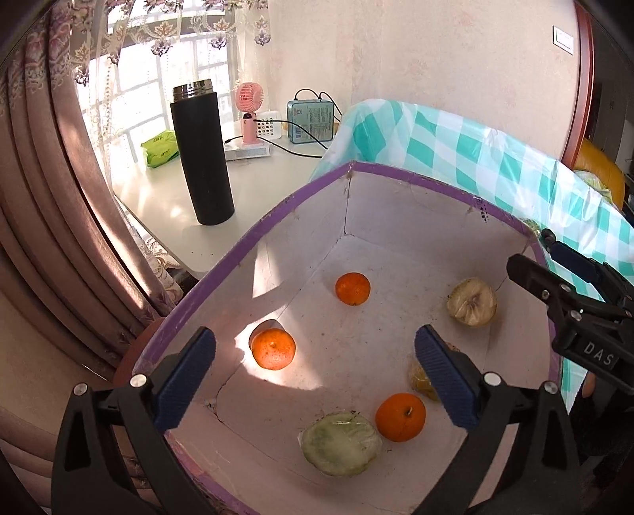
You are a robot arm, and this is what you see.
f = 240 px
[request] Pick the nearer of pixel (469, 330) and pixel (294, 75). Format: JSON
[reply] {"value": "pixel (469, 330)"}
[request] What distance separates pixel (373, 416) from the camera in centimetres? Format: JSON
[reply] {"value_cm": 19.0}
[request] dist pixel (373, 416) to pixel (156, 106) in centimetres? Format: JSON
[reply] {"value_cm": 118.8}
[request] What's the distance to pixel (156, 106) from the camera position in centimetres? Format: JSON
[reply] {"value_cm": 70.7}
